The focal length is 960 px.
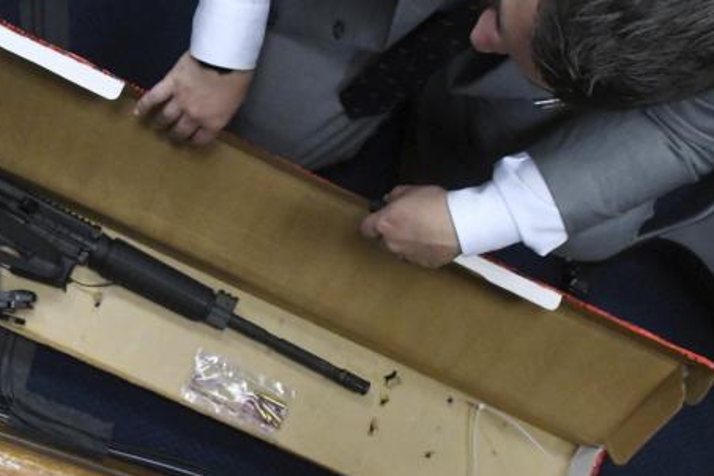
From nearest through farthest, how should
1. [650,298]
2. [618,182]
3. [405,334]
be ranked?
[618,182] < [405,334] < [650,298]

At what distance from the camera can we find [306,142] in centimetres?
133

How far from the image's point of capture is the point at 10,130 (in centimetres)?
115

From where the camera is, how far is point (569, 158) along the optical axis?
3.53ft

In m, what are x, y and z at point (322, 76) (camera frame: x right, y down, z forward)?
(-0.05, -0.21, 1.26)

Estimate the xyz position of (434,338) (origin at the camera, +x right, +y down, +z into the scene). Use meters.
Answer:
(0.10, 0.13, 1.27)

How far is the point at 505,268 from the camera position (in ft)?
3.80

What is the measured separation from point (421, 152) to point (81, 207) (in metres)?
0.50

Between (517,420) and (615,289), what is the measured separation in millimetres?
378

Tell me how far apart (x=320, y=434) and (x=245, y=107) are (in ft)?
1.47

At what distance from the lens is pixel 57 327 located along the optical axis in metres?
1.18

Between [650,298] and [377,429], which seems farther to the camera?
[650,298]

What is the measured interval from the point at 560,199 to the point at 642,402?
0.32 m

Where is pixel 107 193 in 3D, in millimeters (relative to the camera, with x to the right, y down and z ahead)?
(-320, -59, 1208)

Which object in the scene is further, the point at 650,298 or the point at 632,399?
the point at 650,298

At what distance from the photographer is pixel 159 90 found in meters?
1.06

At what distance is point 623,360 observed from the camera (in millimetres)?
1211

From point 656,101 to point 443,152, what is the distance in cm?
68

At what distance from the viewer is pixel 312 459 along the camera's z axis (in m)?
1.25

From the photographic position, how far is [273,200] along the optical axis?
118 cm

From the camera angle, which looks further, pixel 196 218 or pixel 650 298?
pixel 650 298

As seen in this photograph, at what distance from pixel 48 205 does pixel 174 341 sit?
0.24 metres

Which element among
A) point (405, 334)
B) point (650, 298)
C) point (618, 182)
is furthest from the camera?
point (650, 298)
